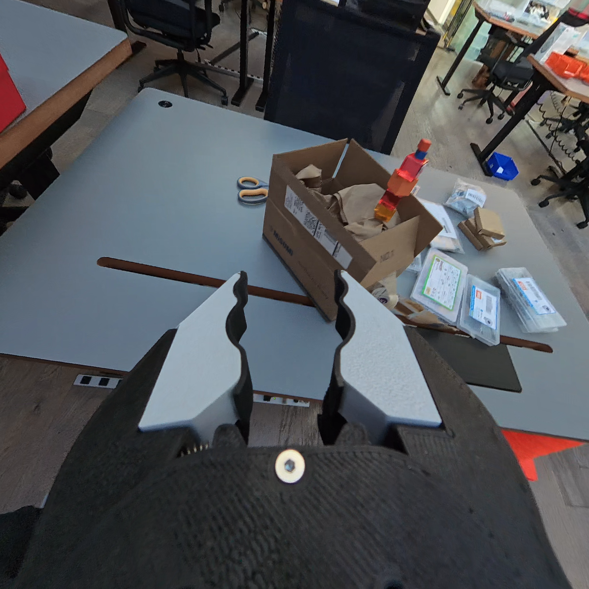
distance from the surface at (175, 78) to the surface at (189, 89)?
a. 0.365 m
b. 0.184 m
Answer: b.
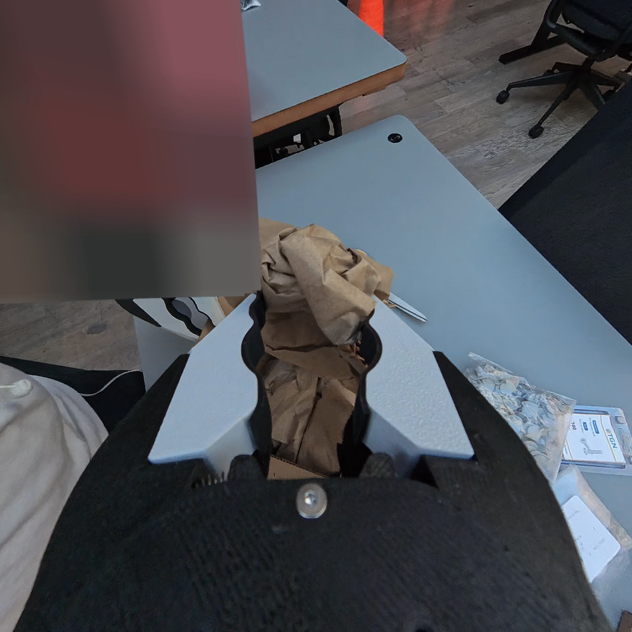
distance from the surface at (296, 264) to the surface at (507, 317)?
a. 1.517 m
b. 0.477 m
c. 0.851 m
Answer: b.
